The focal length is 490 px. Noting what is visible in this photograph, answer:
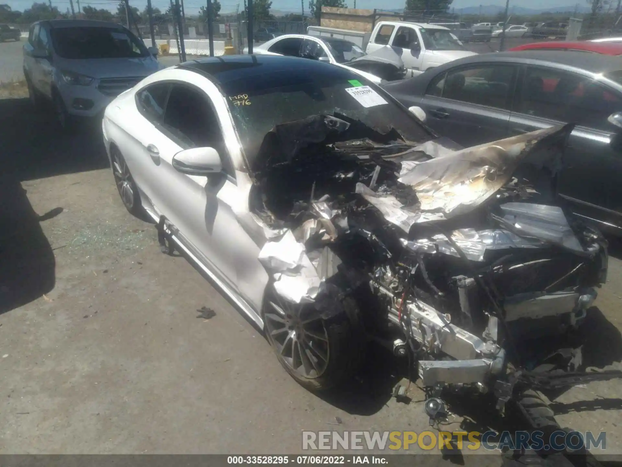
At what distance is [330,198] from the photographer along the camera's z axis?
3.00 metres

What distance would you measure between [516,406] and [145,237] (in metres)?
3.79

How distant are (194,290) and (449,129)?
336cm

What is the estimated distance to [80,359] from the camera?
132 inches

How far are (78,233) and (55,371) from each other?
2.18 m

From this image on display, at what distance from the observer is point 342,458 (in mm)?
2658

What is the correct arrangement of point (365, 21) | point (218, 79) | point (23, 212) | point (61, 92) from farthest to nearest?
point (365, 21), point (61, 92), point (23, 212), point (218, 79)

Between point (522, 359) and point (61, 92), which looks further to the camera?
point (61, 92)

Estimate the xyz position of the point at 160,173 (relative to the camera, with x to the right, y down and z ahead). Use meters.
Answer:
(-1.28, -0.50, 4.13)

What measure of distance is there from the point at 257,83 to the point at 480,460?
2.95m

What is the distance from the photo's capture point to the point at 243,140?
3.35 meters

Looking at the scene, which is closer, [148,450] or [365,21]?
[148,450]

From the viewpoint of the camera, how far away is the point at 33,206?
5793 millimetres

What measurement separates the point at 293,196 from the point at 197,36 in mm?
39440

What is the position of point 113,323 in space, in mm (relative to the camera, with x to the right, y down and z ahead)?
(-1509, 683, 3725)

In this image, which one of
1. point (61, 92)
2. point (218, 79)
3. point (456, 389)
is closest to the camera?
point (456, 389)

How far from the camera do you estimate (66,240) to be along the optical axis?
497 centimetres

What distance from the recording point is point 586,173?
4395mm

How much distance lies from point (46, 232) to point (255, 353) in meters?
3.08

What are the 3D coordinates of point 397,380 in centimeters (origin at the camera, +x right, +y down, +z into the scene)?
(56, 94, 312)

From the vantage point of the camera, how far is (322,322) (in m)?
2.78

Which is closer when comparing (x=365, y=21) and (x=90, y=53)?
(x=90, y=53)

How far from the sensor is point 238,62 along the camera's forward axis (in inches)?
163
